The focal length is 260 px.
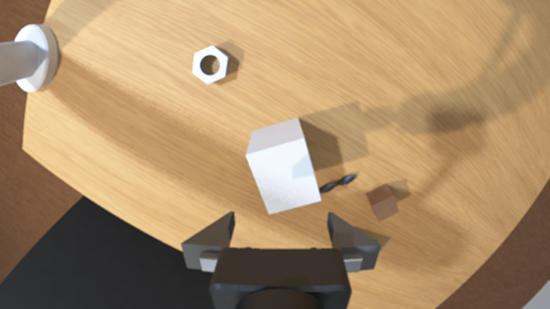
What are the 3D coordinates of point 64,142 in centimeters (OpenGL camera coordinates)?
(-28.8, 1.7, -28.0)

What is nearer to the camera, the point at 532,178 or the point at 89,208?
the point at 532,178

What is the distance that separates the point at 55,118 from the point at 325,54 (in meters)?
0.35

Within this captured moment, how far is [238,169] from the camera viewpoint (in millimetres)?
295

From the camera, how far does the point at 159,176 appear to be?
0.980 ft

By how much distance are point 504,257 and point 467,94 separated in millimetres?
2404

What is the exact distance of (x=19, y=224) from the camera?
4.695 ft

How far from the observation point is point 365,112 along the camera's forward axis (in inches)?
10.60

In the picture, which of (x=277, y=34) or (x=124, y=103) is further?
(x=124, y=103)

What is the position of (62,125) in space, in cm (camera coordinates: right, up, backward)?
(-28.6, 3.9, -27.1)

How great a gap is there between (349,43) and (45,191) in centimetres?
197.1

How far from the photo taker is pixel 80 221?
1.837 feet

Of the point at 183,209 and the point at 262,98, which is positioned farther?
the point at 183,209

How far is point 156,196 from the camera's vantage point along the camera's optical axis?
310 millimetres

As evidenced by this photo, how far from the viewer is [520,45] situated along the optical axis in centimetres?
22.6

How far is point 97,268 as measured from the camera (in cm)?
49.0

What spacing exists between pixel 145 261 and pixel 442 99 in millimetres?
724
